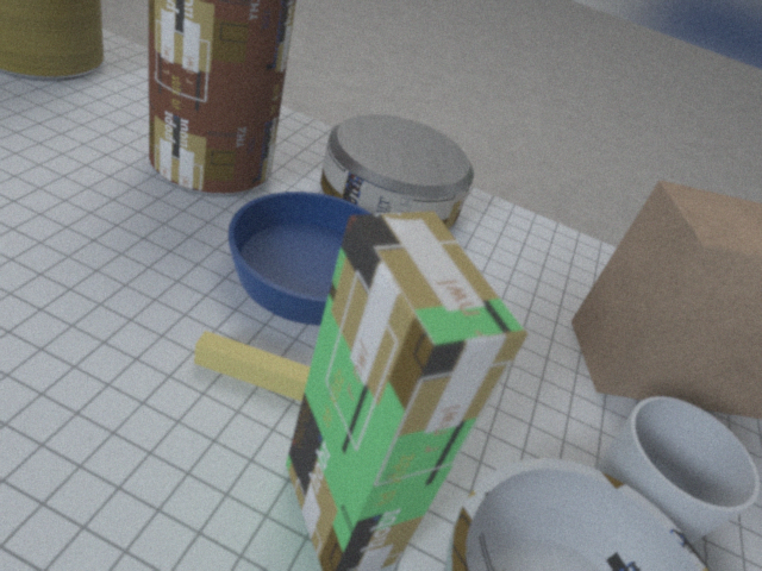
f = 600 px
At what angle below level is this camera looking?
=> 39 deg
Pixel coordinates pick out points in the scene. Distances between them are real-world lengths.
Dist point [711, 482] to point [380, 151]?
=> 22 cm
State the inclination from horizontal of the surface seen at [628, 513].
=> 80 deg
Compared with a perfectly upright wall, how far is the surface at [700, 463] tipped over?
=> 5 deg
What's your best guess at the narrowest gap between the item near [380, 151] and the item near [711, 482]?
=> 14 cm
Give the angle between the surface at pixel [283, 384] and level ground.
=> 90 deg
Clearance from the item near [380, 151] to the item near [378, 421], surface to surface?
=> 14 cm
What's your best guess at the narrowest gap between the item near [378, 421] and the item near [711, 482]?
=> 9 cm
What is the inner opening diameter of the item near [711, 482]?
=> 4 cm
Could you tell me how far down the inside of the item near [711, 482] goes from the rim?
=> 3 cm
